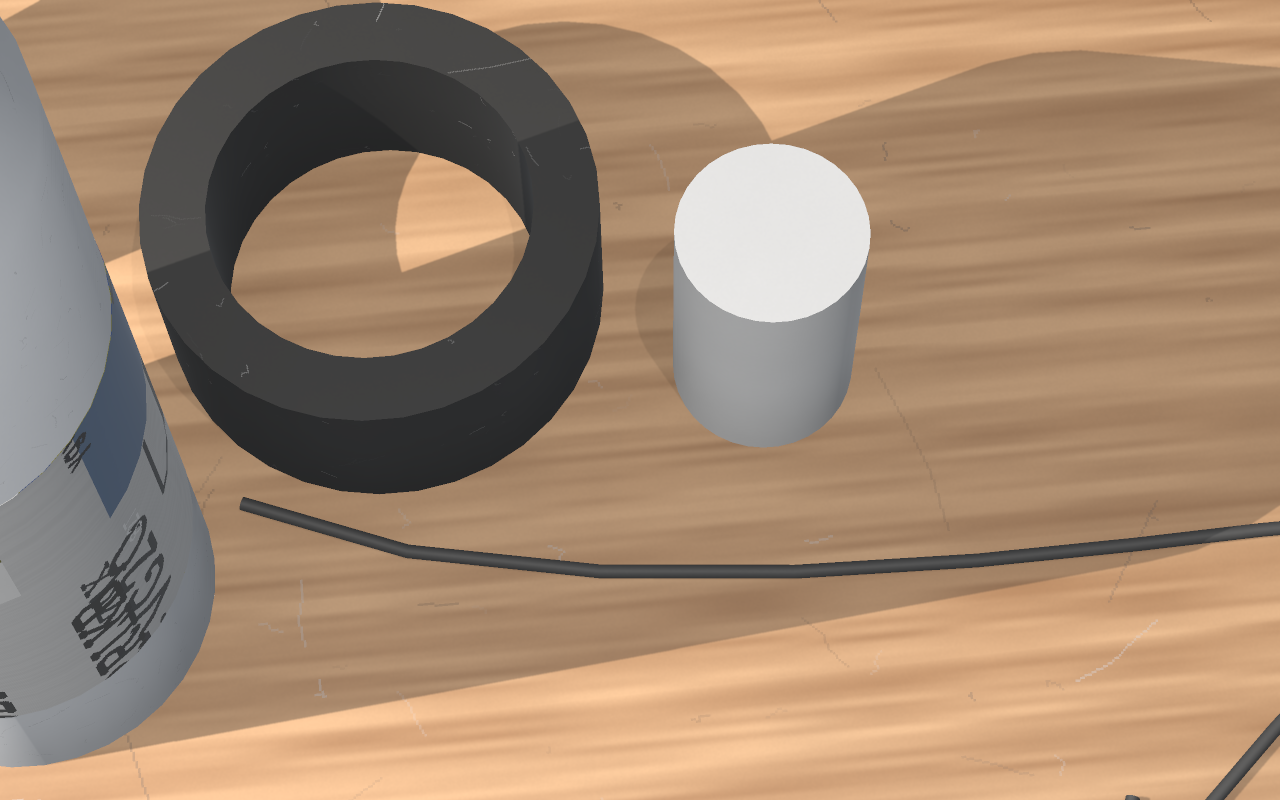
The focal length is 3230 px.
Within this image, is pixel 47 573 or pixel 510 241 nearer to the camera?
pixel 47 573

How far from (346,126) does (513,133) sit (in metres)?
0.056

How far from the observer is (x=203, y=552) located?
743 millimetres

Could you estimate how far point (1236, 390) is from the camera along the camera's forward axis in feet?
2.555

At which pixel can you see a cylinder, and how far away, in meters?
(767,293), 0.706 meters

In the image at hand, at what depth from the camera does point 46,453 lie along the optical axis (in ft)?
1.979

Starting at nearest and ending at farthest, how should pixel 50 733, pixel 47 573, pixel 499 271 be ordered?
pixel 47 573, pixel 50 733, pixel 499 271

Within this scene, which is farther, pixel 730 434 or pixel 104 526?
pixel 730 434

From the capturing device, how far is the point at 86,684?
2.321ft

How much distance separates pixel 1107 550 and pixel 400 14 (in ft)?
0.688

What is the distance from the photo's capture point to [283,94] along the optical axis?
0.761 metres

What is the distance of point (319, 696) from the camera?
752 millimetres

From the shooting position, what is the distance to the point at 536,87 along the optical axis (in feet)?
2.482

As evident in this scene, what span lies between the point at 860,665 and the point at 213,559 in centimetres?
15.4

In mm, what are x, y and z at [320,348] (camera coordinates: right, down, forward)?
(-78, -13, 784)

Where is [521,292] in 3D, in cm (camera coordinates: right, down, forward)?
(-2.7, -2.5, 73.7)

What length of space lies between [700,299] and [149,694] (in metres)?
0.157

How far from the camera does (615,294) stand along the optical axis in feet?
2.589
